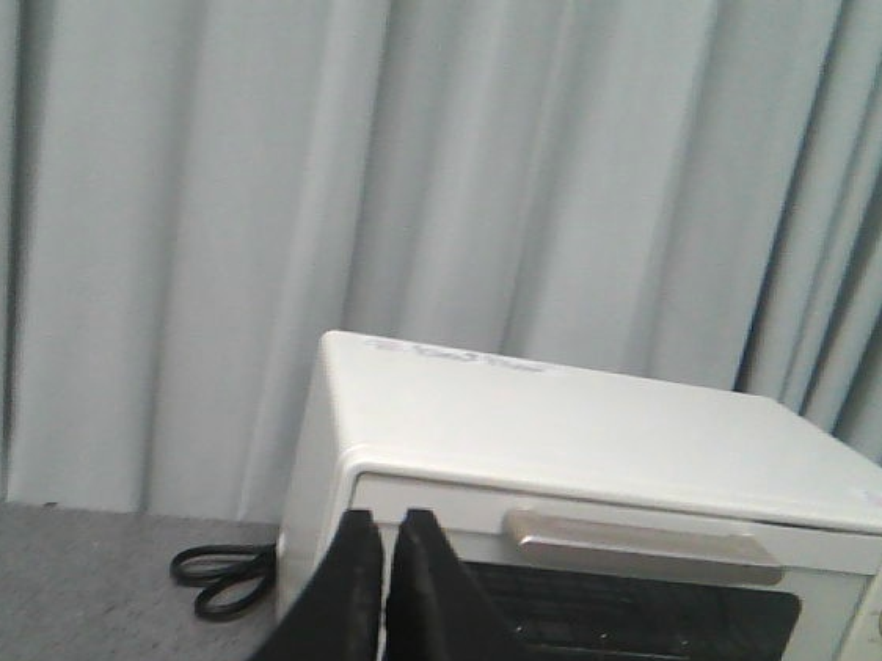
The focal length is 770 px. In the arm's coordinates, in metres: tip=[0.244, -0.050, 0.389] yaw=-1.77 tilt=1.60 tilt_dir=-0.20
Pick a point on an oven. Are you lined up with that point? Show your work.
Oven: pixel (578, 473)
Spot straight below the gripper: below the image
Gap right in the image: about 0.119 m
Gap up in the image: about 0.241 m
Image right, in the arm's axes = (cos(yaw), sin(yaw)) = (cos(-1.77), sin(-1.77)) = (-0.198, -0.980)
Image up, in the arm's axes = (-sin(yaw), cos(yaw)) = (0.980, -0.198)
Move = gap right * image right + gap up * image up = 0.119 * (-0.198, -0.980) + 0.241 * (0.980, -0.198) = (0.213, -0.164) m
New position = tip + move = (0.244, -0.050) + (0.213, -0.164) = (0.457, -0.214) m
Length of the move = sqrt(0.213^2 + (-0.164)^2) = 0.269 m
Lined up (within 0.02 m)? 0.269 >= 0.02, so no
